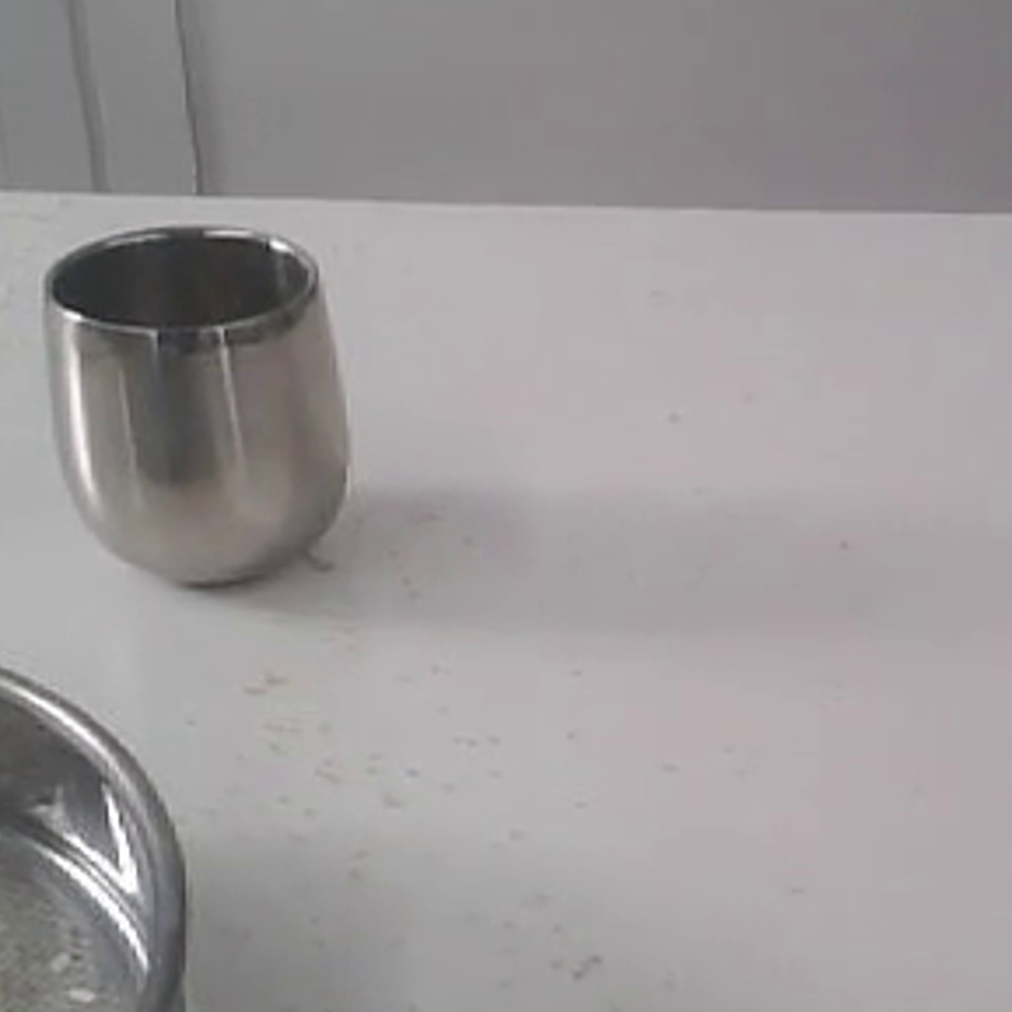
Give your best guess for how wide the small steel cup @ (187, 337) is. Approx. 0.071 meters.
